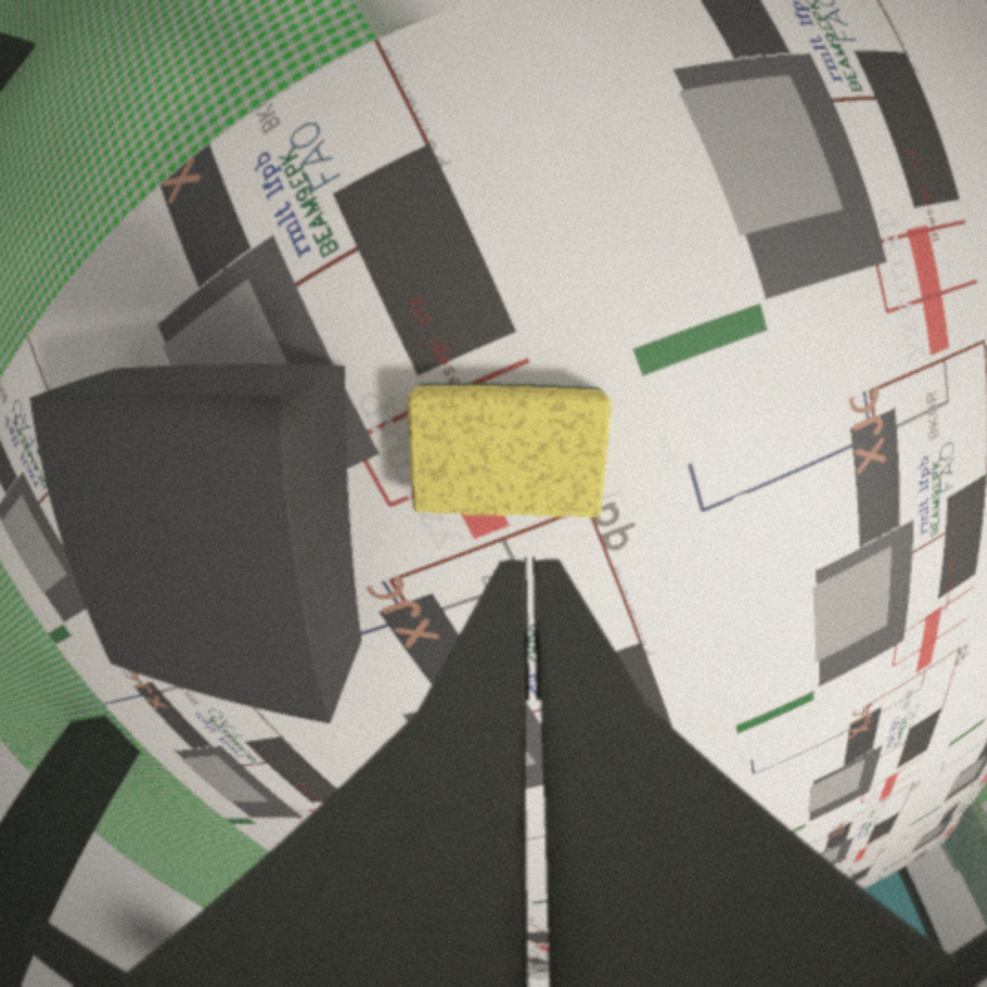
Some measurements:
[INFO] Euclidean distance to the sponge at (509, 448) from fingertips: 10.9cm
[INFO] tool tip to pixel (671, 79) along axis: 13.1cm
[INFO] the box at (211, 525) distance from lens: 16.8cm
[INFO] end effector lateral offset to the box at (211, 525): 12.9cm left
